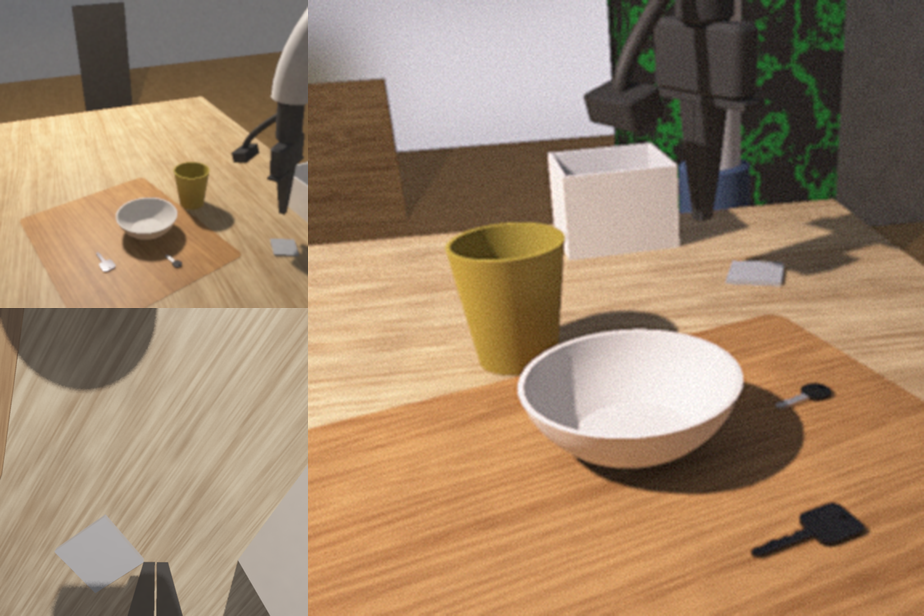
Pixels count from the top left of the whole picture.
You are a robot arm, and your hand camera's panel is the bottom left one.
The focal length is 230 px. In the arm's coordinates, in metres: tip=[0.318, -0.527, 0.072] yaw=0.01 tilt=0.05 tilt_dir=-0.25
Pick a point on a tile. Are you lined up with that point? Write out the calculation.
Tile: pixel (99, 554)
Where the gripper would land: (152, 521)
Error right in the picture: about -0.039 m
Error up in the picture: about -0.024 m
Picture right, in the arm's axes = (cos(yaw), sin(yaw)) = (cos(0.01), sin(0.01)) = (1.000, 0.010)
Picture up, in the arm's axes = (-sin(yaw), cos(yaw)) = (-0.010, 1.000)
Move = error right * picture right + error up * picture up = -0.039 * (1.000, 0.010) + (-0.024) * (-0.010, 1.000) = (-0.039, -0.024) m
Target = tip + move = (0.318, -0.527) + (-0.039, -0.024) = (0.279, -0.551) m
Length of the move = sqrt((-0.039)^2 + (-0.024)^2) = 0.046 m
Lined up (within 0.02 m)? 0.046 >= 0.02, so no
